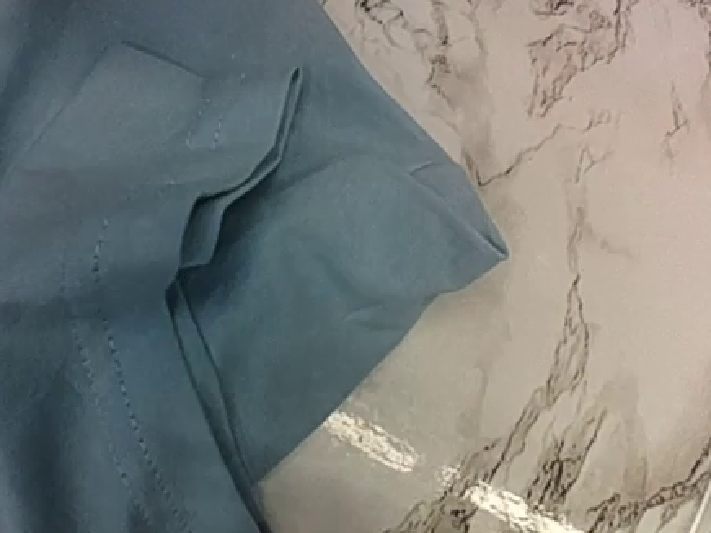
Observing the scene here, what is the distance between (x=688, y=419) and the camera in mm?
157

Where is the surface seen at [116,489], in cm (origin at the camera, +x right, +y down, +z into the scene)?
(-5.1, 4.8, 10.4)

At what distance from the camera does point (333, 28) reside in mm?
141

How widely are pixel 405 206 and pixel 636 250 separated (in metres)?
0.09

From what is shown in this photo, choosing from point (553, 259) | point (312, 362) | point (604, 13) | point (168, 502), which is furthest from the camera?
point (604, 13)

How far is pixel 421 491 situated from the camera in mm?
133

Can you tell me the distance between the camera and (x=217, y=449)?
113mm

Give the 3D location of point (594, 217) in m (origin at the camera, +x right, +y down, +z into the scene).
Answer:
(0.074, -0.016, 0.159)

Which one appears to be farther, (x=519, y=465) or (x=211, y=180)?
(x=519, y=465)

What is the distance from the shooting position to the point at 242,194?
0.12 metres

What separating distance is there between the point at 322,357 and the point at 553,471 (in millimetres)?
76

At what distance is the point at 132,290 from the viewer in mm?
107

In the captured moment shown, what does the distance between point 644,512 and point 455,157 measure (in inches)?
4.98

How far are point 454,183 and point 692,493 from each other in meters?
0.14

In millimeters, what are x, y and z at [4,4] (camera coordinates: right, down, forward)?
(-102, -80, 128)

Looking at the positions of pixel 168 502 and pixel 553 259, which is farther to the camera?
pixel 553 259

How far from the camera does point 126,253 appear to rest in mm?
106

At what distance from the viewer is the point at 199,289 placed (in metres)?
0.12

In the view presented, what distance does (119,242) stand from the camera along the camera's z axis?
0.11 m

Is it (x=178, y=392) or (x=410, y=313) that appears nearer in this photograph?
(x=178, y=392)

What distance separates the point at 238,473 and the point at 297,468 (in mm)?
16

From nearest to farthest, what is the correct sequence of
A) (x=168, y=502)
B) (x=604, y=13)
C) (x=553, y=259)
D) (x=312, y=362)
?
(x=168, y=502) → (x=312, y=362) → (x=553, y=259) → (x=604, y=13)

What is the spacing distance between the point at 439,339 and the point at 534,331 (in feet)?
0.10
